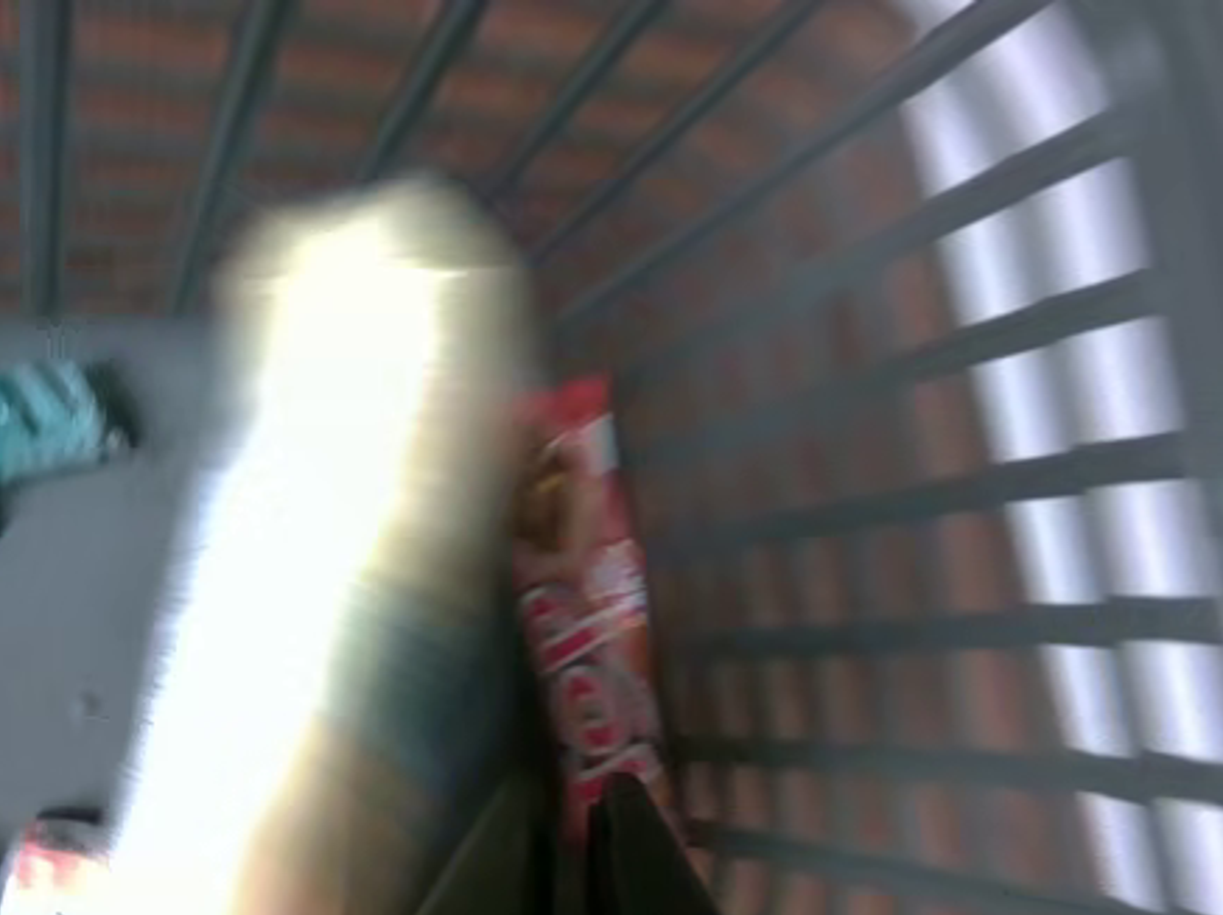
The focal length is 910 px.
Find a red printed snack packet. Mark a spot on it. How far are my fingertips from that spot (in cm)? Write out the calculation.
Where the fingertips would meet: at (555, 826), depth ≈ 9.5 cm
Red printed snack packet: at (577, 558), depth ≈ 32.3 cm
Ahead = object depth - fingertip depth = 32.3 - 9.5 = 22.8 cm
Right of the fingertips ≈ 0.6 cm
Down from the fingertips ≈ -1.5 cm
Straight-line distance = √(ahead² + right² + down²) = √(22.8² + 0.6² + (-1.5)²) = 22.9 cm
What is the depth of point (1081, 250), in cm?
19.2
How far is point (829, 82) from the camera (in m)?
0.212
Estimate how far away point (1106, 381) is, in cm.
19.3
